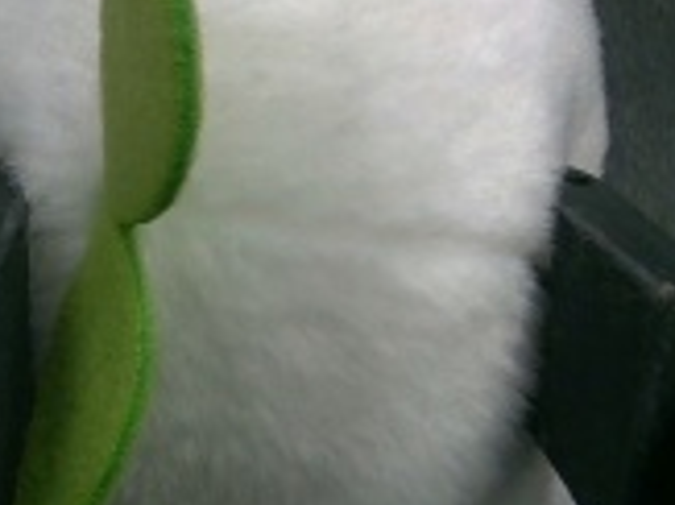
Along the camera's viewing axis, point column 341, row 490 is 0.094 m out.
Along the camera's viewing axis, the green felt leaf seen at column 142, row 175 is 0.079 m out.
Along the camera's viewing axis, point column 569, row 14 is 0.115 m out.
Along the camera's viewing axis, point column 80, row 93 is 0.089 m out.
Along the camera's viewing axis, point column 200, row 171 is 0.087 m out.
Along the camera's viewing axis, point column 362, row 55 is 0.086 m out.
